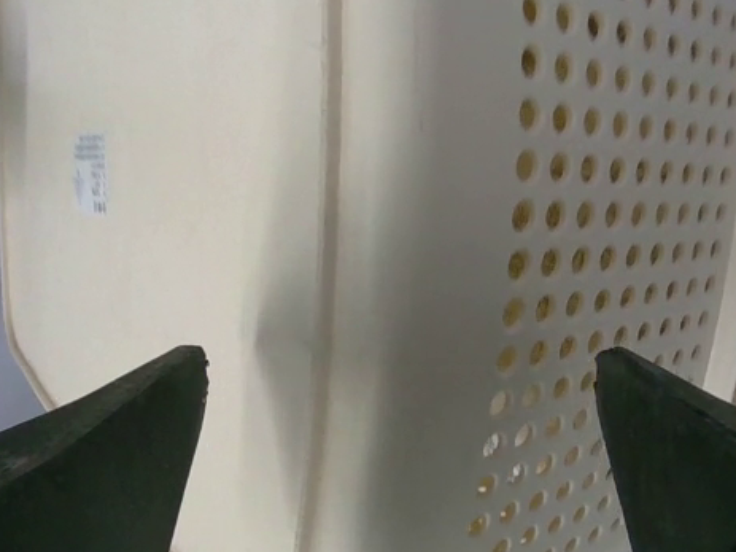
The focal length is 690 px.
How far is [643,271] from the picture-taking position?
0.569 feet

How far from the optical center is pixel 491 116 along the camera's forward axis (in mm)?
133

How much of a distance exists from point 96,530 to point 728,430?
3.44 inches

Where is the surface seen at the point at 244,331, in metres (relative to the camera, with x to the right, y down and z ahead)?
(-0.029, 0.013, 0.163)

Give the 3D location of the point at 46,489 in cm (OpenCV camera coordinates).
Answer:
(-3.8, 2.6, 8.4)

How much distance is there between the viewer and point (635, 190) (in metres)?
0.165

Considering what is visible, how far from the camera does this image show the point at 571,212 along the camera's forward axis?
15.2 cm

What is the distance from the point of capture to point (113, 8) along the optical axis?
22.3cm

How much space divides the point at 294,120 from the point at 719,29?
11.8 cm

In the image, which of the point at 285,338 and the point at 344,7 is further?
the point at 285,338

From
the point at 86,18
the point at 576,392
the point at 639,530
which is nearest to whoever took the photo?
the point at 639,530

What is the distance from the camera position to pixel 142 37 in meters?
0.204

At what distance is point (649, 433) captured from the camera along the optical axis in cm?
11.2

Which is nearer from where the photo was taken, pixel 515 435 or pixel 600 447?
pixel 515 435

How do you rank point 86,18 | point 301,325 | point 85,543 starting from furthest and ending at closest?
point 86,18 > point 301,325 > point 85,543

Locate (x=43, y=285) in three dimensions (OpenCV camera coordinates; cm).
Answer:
(-14.5, 0.4, 31.6)

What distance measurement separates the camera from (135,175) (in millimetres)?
215

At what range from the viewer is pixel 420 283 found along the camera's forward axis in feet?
0.433

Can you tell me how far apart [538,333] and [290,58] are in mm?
80

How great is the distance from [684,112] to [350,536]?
0.430 feet

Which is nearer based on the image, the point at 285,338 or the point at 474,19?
the point at 474,19

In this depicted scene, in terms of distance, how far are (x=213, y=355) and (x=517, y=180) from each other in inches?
3.47
